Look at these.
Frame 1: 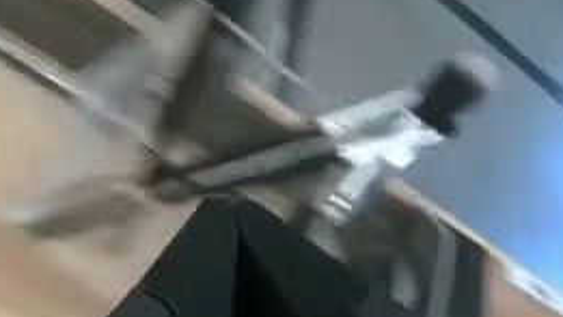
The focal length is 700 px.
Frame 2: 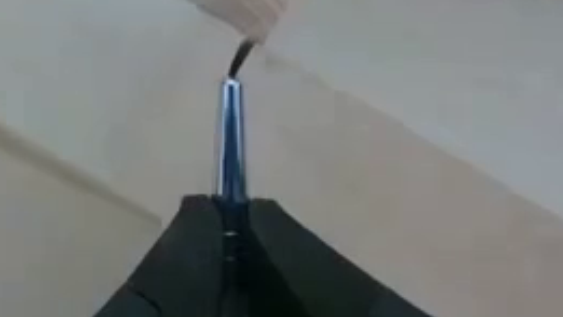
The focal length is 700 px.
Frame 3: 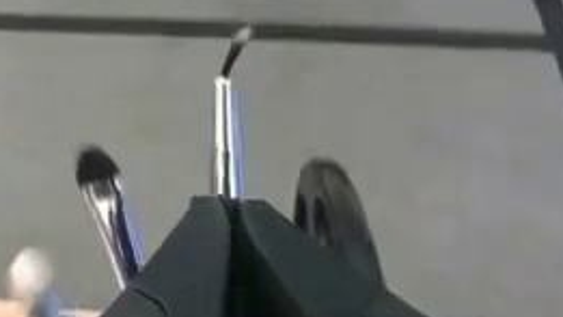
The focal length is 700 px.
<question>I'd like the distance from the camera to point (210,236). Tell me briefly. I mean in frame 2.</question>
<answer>The camera depth at point (210,236) is 9 centimetres.</answer>
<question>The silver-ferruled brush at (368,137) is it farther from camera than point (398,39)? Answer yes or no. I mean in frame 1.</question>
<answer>no</answer>
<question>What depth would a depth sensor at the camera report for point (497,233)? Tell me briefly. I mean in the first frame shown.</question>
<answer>The distance from the camera to point (497,233) is 199 centimetres.</answer>
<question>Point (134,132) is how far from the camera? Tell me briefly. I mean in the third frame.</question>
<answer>From the lens, point (134,132) is about 149 centimetres away.</answer>
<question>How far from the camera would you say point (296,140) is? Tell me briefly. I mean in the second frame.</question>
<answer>The distance from the camera to point (296,140) is 15 centimetres.</answer>
